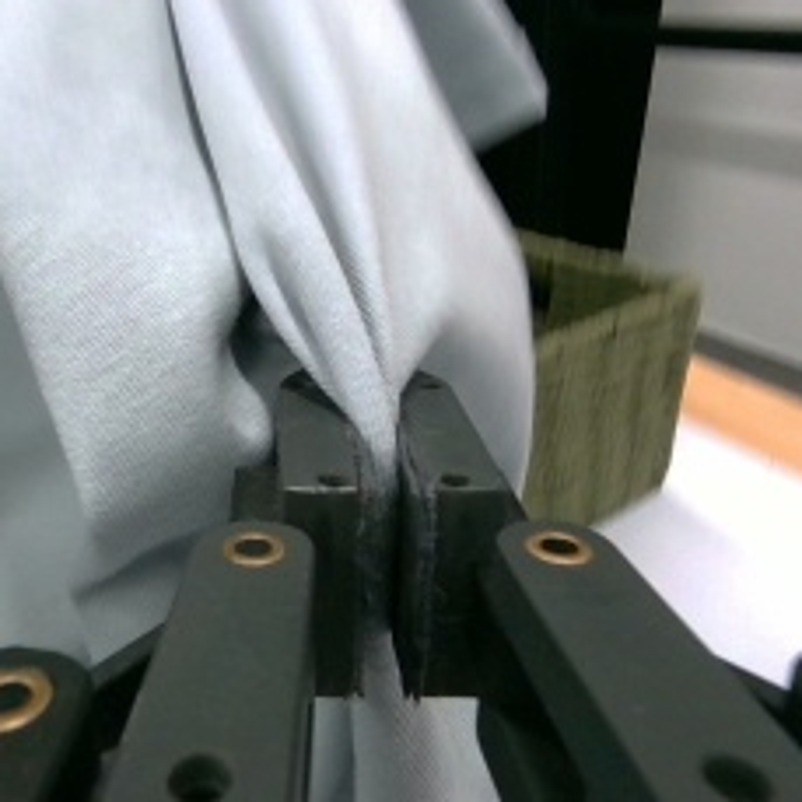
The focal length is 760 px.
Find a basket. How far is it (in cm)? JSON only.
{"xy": [607, 415], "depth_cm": 34.6}
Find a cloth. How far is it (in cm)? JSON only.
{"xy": [166, 201], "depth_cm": 9.7}
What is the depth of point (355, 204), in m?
0.101
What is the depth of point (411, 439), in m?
0.091
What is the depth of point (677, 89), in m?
1.480
